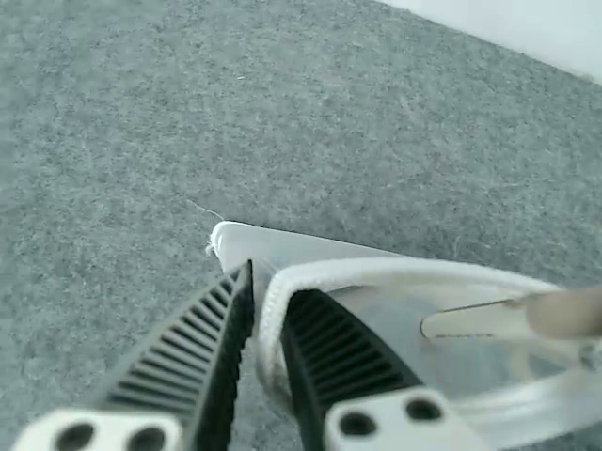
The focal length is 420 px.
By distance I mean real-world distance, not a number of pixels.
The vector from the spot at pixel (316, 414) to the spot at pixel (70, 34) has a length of 15 in.
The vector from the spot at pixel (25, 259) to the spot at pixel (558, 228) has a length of 15 in.
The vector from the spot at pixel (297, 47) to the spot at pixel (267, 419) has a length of 12 in.
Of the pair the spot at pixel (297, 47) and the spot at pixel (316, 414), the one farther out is the spot at pixel (297, 47).
